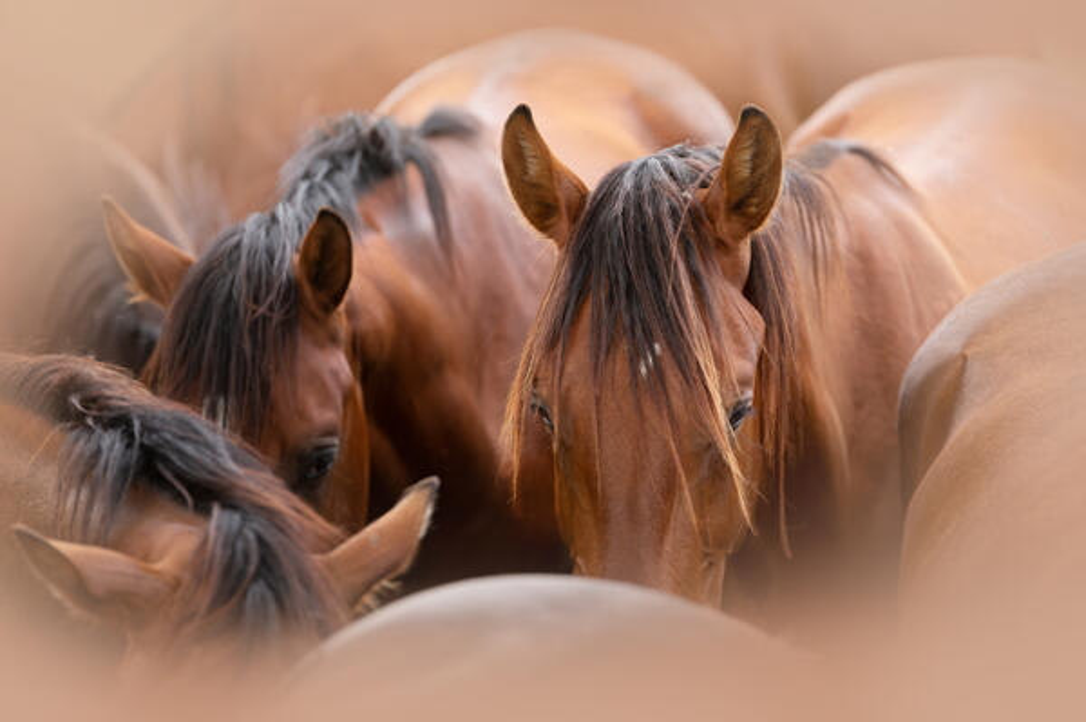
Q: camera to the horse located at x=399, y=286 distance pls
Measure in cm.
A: I'd estimate 237.6 cm.
